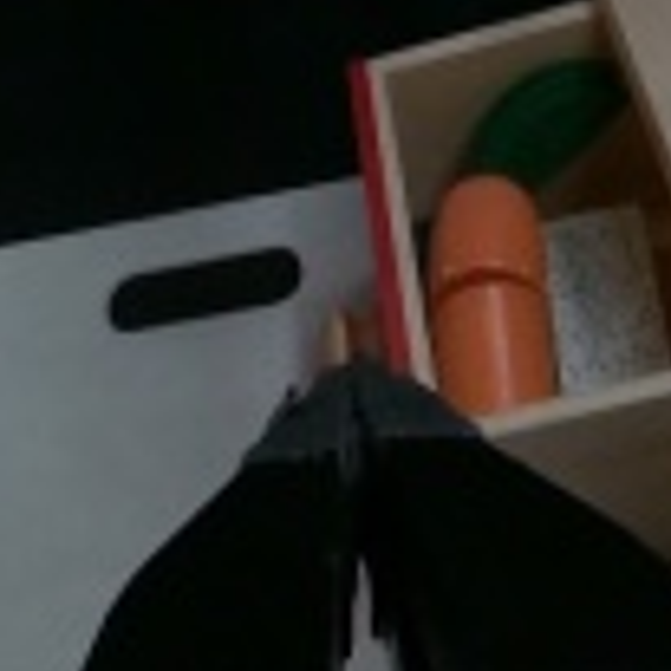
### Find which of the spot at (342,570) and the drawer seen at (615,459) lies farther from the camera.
The drawer seen at (615,459).

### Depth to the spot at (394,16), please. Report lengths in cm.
48.6 cm.

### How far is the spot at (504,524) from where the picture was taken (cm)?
9.7 cm.

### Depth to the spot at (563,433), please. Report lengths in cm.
28.0 cm.

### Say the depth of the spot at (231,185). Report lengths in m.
0.453 m.

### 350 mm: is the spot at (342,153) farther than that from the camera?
Yes.

